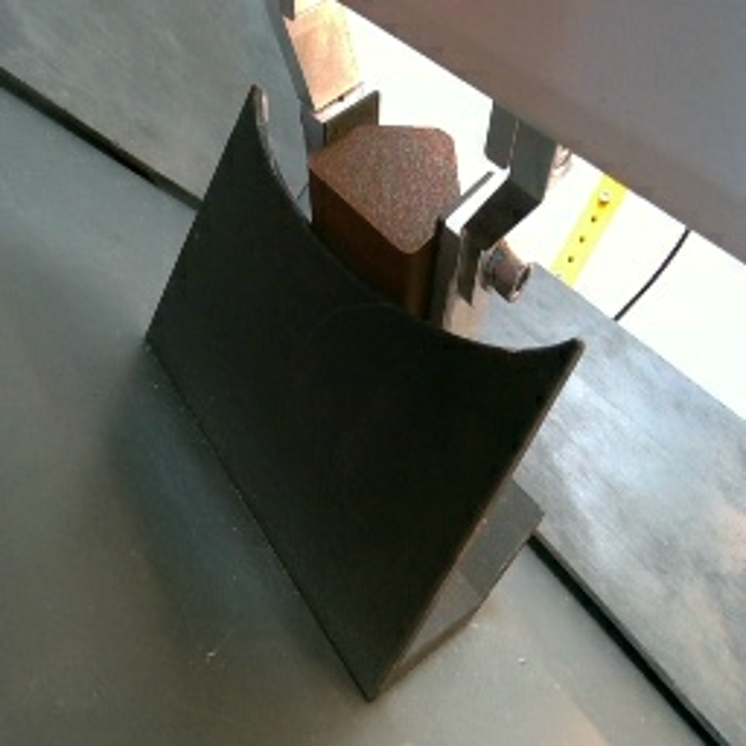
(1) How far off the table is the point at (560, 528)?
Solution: It's 2 cm up.
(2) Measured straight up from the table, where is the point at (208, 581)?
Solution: It's 0 cm up.
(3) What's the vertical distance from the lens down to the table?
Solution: The camera is at 6 cm.
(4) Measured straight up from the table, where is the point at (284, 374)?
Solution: Its height is 3 cm.
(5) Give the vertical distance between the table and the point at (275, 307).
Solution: Its height is 4 cm.
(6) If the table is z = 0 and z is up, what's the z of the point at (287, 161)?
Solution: Its height is 7 cm.
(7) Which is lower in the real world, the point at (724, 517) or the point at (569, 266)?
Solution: The point at (724, 517) is lower.
